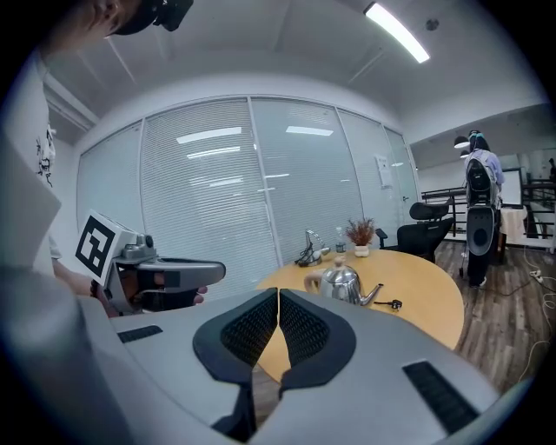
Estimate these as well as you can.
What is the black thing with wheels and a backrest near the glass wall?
It is an office chair.

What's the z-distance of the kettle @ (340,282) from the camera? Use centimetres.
The depth is 30.7 centimetres.

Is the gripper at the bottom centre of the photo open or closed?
Closed, or nearly so

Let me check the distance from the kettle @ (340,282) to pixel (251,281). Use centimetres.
Best guess: 89.6 centimetres.

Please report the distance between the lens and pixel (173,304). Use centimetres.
12.3 centimetres, roughly.

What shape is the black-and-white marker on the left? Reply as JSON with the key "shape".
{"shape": "square"}

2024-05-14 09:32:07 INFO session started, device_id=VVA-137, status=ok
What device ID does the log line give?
The device ID in the log line is VVA-137.

